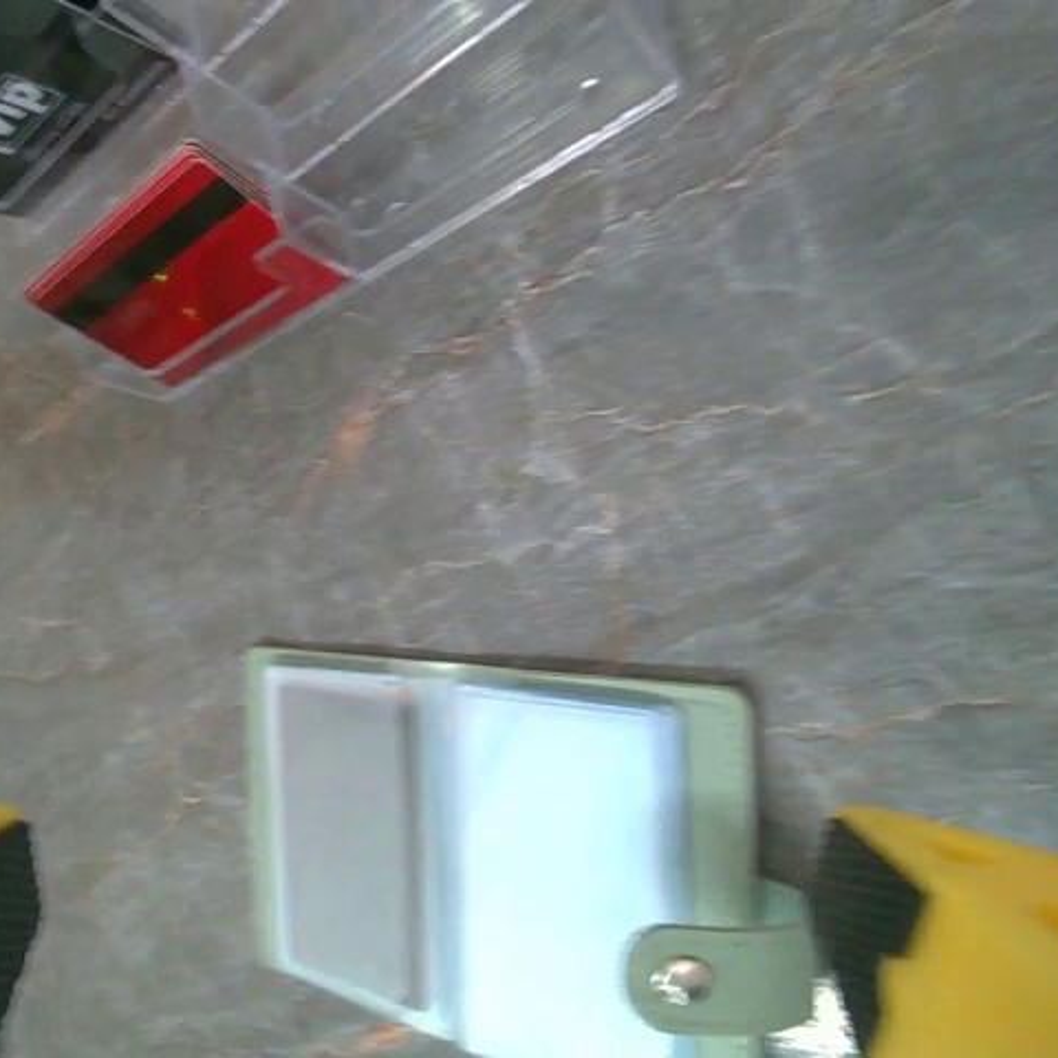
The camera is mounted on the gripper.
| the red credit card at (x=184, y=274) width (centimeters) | 6 |
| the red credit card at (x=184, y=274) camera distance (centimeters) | 25 |
